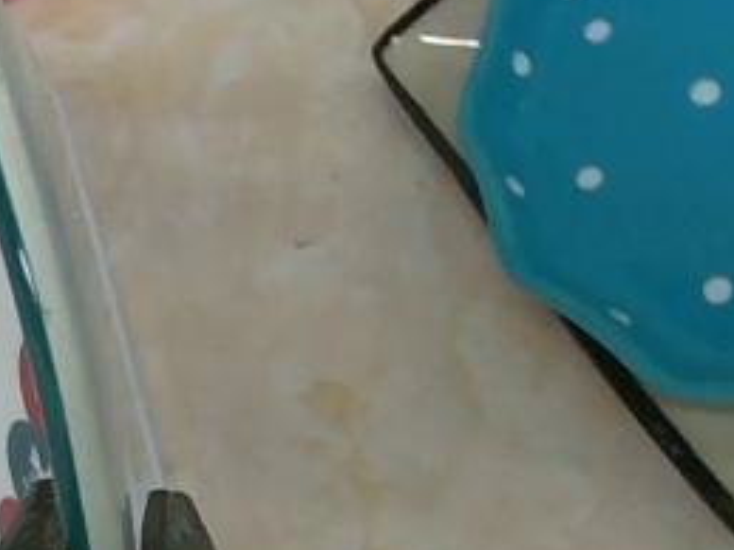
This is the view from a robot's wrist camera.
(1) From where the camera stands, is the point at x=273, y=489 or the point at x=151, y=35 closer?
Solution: The point at x=273, y=489
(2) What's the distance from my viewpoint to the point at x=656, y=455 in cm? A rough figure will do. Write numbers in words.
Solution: Thirty-five centimetres
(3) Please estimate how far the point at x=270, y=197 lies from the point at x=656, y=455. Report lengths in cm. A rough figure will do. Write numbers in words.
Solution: Sixteen centimetres
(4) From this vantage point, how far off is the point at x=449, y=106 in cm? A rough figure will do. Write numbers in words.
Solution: Forty centimetres
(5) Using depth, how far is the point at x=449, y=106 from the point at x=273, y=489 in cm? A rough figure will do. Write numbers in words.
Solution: Thirteen centimetres
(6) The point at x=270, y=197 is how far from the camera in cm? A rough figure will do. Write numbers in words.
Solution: Forty-three centimetres
